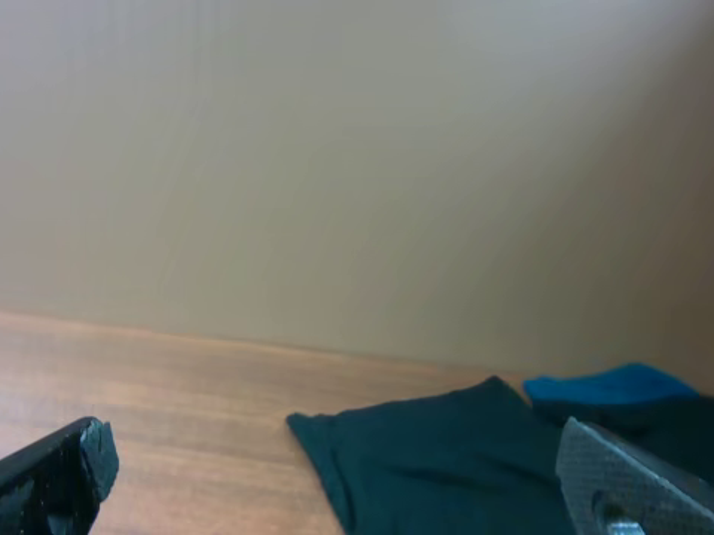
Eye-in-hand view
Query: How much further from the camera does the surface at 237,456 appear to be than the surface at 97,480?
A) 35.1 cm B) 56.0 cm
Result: A)
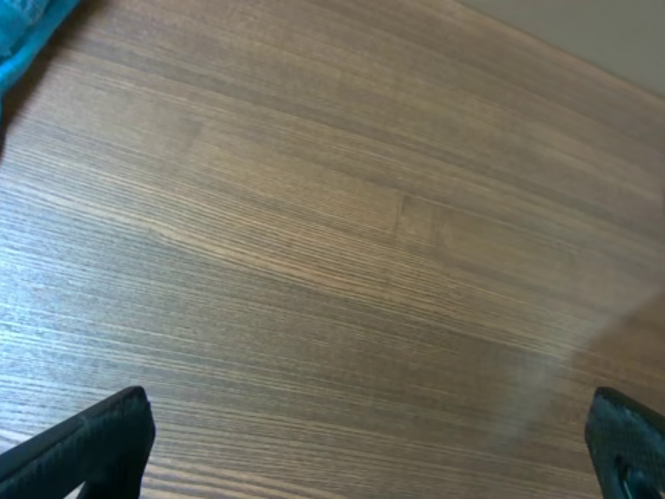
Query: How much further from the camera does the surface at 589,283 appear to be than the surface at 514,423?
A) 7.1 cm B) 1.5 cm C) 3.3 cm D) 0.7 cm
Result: A)
